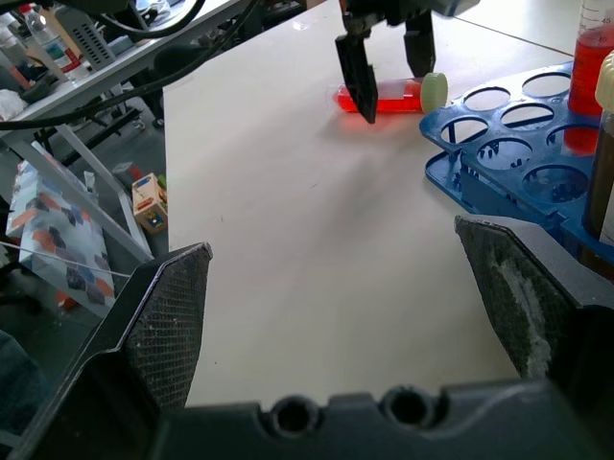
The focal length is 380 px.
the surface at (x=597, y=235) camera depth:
0.154 metres
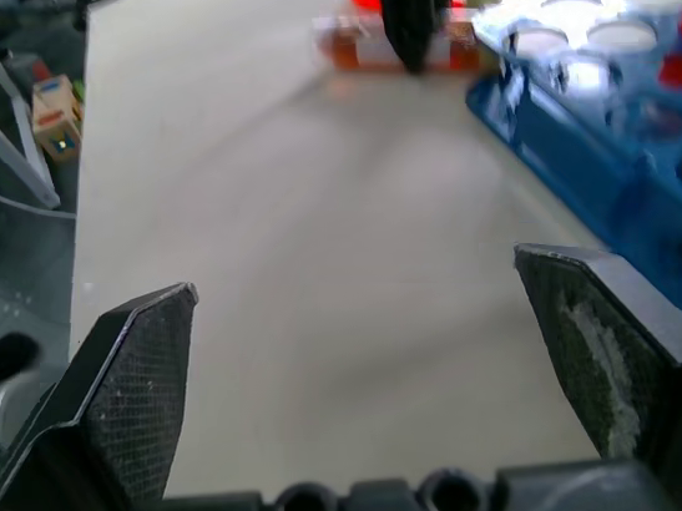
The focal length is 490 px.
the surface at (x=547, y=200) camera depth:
0.234 metres
